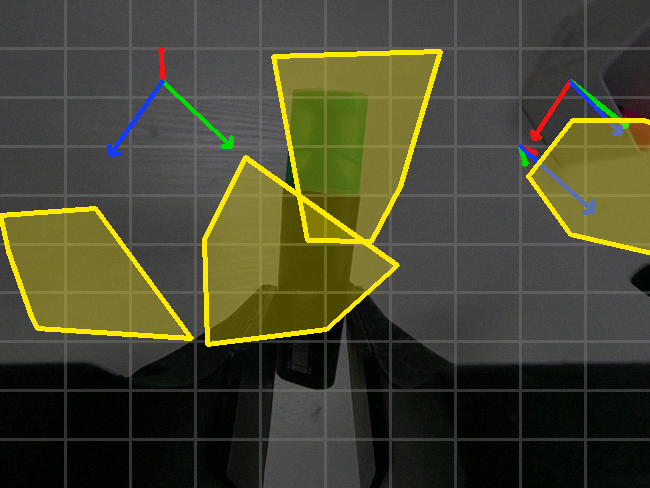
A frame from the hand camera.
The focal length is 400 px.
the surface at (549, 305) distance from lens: 39.4 cm
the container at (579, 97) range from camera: 32.8 cm
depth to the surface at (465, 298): 33.4 cm
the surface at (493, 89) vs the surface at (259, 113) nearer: the surface at (259, 113)
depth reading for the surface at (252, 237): 24.3 cm
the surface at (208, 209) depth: 23.1 cm
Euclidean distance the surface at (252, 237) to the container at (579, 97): 29.5 cm
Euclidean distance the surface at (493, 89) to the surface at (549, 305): 21.6 cm
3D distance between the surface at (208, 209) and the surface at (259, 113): 6.8 cm
